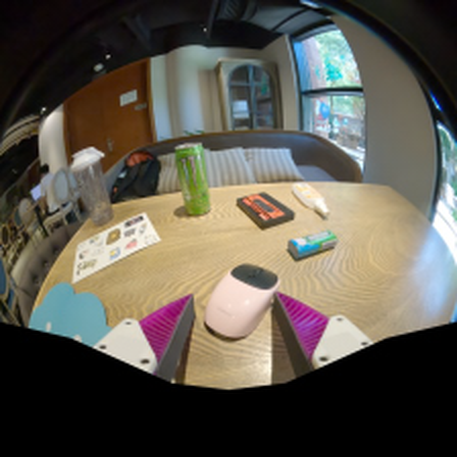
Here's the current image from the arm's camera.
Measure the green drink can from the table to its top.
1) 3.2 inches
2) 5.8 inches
2
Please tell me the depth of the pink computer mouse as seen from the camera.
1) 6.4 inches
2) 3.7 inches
1
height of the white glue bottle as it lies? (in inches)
0.8 inches
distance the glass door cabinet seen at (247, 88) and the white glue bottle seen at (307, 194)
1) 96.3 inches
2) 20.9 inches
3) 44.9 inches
1
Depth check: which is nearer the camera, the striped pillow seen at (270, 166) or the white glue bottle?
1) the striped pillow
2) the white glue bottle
2
